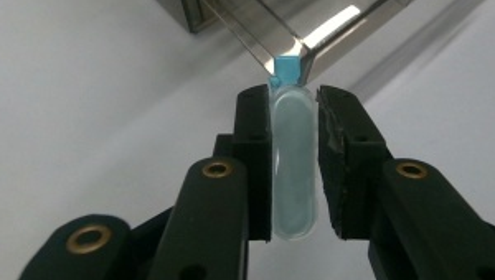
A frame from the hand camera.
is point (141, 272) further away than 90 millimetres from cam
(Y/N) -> N
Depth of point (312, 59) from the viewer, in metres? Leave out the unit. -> 0.135
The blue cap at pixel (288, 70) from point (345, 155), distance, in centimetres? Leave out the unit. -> 3.2
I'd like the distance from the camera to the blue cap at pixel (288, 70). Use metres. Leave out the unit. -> 0.100
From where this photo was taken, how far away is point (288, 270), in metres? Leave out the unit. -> 0.157
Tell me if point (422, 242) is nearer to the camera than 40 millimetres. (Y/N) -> N
